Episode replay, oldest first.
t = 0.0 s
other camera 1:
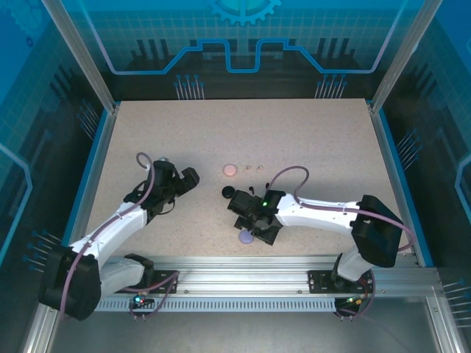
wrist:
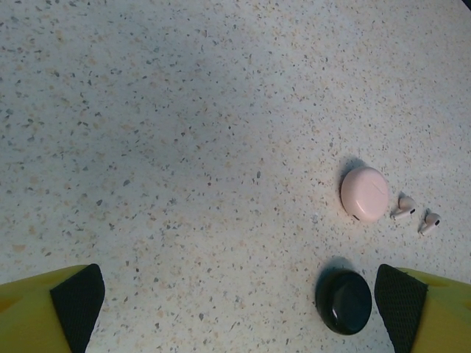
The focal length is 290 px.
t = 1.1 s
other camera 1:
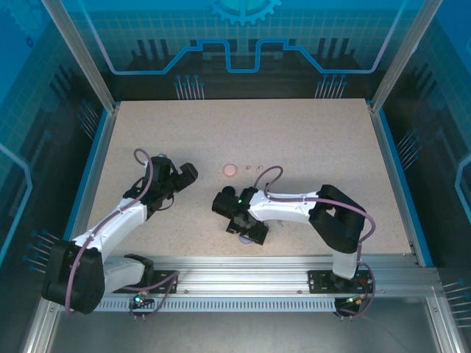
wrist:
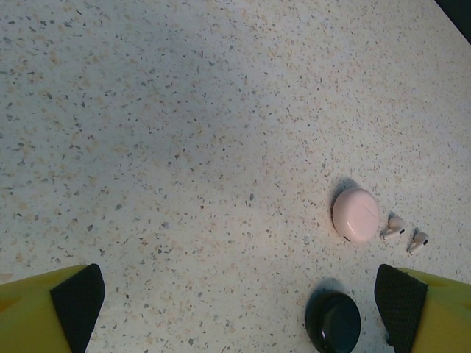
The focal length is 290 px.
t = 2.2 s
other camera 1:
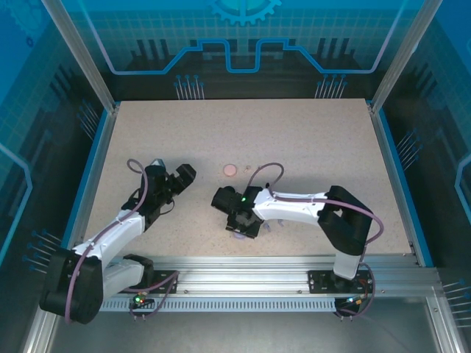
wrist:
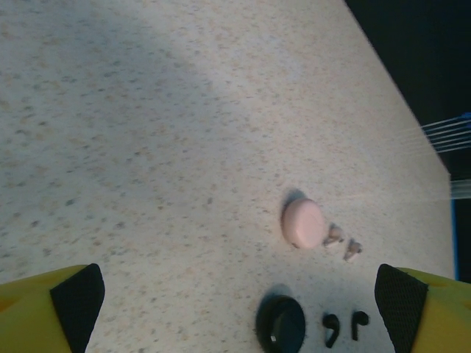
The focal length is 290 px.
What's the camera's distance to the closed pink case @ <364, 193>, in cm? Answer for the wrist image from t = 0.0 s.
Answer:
24.4
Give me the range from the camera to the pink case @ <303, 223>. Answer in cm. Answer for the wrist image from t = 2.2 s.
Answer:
26.3
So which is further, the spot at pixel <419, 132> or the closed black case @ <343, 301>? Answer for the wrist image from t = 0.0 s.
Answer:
spot at pixel <419, 132>
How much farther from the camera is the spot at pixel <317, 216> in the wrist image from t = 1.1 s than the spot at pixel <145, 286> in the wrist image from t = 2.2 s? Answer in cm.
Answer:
7.4
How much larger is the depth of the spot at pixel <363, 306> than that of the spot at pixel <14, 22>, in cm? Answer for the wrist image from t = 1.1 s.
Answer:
10.6
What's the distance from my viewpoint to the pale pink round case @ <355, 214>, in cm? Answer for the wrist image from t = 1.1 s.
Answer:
24.7
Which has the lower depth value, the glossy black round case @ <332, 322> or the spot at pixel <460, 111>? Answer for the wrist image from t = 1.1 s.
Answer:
glossy black round case @ <332, 322>
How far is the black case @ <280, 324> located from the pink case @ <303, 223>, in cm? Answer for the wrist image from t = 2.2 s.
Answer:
8.7
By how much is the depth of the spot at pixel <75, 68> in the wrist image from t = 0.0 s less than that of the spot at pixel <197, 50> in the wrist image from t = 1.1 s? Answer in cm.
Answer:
4.4
